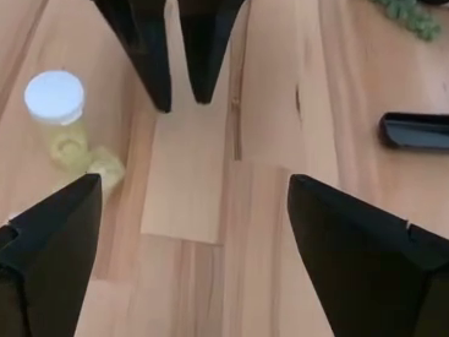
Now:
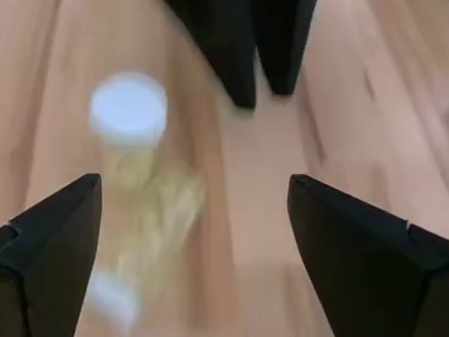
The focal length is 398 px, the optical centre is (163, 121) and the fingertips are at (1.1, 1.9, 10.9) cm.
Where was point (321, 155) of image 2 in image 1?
[237, 155]
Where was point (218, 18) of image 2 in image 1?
[140, 33]
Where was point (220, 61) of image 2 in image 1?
[142, 68]
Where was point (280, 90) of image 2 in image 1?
[200, 97]
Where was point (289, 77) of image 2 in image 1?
[207, 88]
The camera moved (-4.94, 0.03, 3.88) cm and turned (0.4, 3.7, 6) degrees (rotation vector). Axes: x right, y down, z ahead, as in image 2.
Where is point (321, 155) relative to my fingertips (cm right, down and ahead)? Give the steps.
Same point in image 1: (237, 155)
Lens distortion: small
With the camera's turn undone = (237, 155) rotated by (-0.4, -3.7, -6) degrees = (214, 151)
Parallax in x = 214 - 321 = -107 px
Pixels from centre = 214 - 163 = 51 px
Depth = (focal length * move right - pixels from centre * move ahead) / parallax = (398 * (-4.94) - 51 * 3.88) / (-107) = (-1966.12 - 197.88) / (-107) = -2164 / (-107) = 20.2 cm
Right of the camera = (x - centre x) * depth / focal length = (321 - 163) * 20.2 / 398 = 8.0 cm
Down from the camera = (y - centre y) * depth / focal length = (155 - 121) * 20.2 / 398 = 1.7 cm
From the fingertips = (right, down, depth) - fingertips = (8.0, 1.7, 20.2) - (1.1, 1.9, 10.9) = (6.9, -0.2, 9.3) cm
Between the fingers? no
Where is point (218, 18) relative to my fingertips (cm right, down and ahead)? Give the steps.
Same point in image 1: (140, 33)
Lens distortion: small
With the camera's turn undone = (140, 33) rotated by (-0.4, -3.7, -6) degrees = (105, 40)
Parallax in x = 105 - 218 = -113 px
Pixels from centre = 105 - 163 = -58 px
Depth = (focal length * move right - pixels from centre * move ahead) / parallax = (398 * (-4.94) - (-58) * 3.88) / (-113) = (-1966.12 - (-225.04)) / (-113) = -1741.08 / (-113) = 15.4 cm
Right of the camera = (x - centre x) * depth / focal length = (218 - 163) * 15.4 / 398 = 2.1 cm
Down from the camera = (y - centre y) * depth / focal length = (18 - 121) * 15.4 / 398 = -4.0 cm
From the fingertips = (right, down, depth) - fingertips = (2.1, -4.0, 15.4) - (1.1, 1.9, 10.9) = (1.0, -5.9, 4.5) cm
Between the fingers? no
